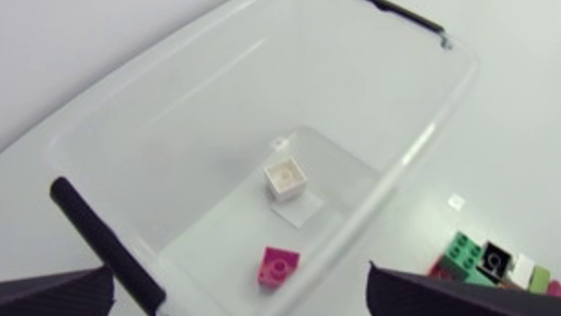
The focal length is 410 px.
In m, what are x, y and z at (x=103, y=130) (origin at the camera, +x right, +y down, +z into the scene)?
(-0.123, -0.020, 0.270)

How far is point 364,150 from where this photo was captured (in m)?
0.44

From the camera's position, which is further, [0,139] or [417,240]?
[0,139]

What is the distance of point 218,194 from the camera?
412 mm

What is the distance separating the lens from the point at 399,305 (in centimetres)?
8.9

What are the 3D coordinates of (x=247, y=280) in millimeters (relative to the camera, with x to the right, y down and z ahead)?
(-29, 112, 368)

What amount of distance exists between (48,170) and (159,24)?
27.3 centimetres

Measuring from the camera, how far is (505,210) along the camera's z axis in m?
0.40

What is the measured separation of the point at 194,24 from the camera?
0.61m

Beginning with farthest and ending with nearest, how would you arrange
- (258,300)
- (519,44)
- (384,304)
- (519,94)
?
1. (519,44)
2. (519,94)
3. (258,300)
4. (384,304)

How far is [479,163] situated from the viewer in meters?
0.44

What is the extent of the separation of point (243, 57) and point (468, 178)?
276mm

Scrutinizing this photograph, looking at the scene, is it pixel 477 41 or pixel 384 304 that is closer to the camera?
pixel 384 304

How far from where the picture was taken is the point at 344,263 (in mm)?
377

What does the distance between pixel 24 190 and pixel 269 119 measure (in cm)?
30.6

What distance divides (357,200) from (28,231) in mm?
363

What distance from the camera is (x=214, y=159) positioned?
1.254 ft

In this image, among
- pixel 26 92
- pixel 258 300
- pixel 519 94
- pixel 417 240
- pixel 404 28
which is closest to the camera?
pixel 404 28

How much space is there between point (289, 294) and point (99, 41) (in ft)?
1.56

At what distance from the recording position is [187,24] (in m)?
0.62

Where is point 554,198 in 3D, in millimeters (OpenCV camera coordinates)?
(324, 44, 410)

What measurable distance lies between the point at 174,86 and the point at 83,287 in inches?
9.46

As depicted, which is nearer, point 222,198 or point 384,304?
point 384,304
